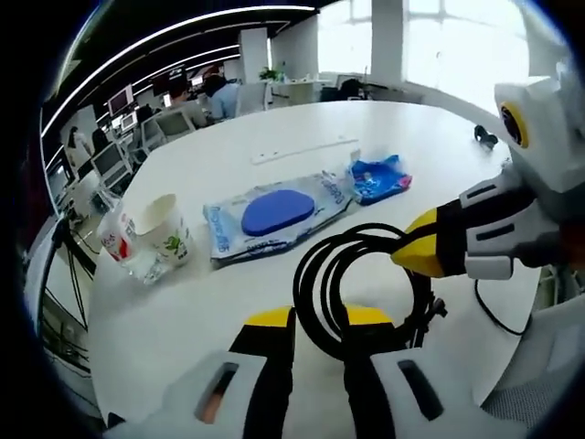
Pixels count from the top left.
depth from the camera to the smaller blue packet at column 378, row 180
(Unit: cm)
32.8 cm
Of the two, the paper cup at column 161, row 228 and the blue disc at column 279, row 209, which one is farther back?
The blue disc
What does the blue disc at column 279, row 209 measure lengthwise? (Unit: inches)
4.3 in
